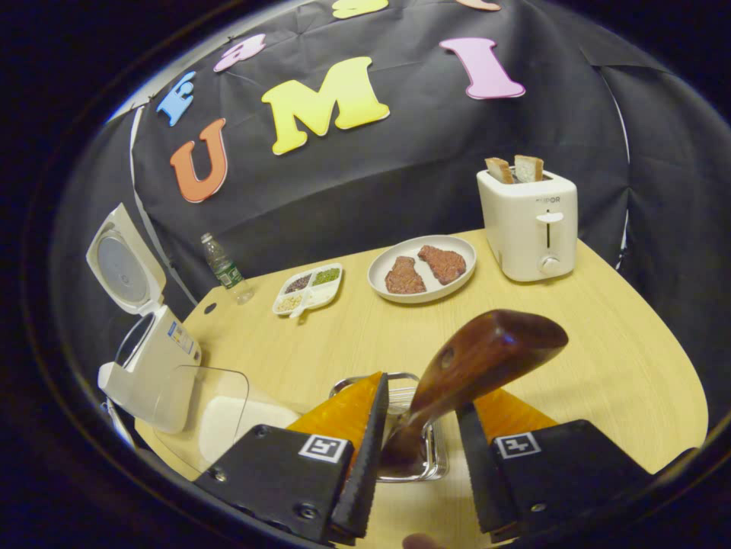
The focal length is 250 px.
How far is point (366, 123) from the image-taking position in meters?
0.545

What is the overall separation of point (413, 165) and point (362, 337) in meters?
0.497

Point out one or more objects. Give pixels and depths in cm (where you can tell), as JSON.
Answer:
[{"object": "toaster", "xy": [531, 221], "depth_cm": 25.6}, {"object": "divided tray", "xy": [308, 288], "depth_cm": 53.2}, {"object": "brown wooden spoon", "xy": [486, 358]}, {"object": "open cooker", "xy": [154, 358]}, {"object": "bottle", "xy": [225, 267], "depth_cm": 56.8}, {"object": "wire chopstick holder", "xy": [438, 457]}]

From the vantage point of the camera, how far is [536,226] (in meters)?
0.257

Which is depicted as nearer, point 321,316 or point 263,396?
point 263,396

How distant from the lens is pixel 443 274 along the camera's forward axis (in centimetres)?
39.8

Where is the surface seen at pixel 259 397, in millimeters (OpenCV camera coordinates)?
(-174, 206, 306)

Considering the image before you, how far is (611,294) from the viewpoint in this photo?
0.214 metres

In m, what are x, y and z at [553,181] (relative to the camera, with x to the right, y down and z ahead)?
(0.250, -0.152, 0.240)

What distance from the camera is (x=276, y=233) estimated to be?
2.442ft

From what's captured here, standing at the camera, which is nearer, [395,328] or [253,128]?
[395,328]

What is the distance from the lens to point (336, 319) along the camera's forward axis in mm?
418

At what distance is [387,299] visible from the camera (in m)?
0.420

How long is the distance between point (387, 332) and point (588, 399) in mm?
283

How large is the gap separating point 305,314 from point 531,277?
40.7cm

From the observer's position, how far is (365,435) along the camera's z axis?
3.13 inches

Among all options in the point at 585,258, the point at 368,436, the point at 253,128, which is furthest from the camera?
the point at 253,128

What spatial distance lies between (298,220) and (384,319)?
0.486 m
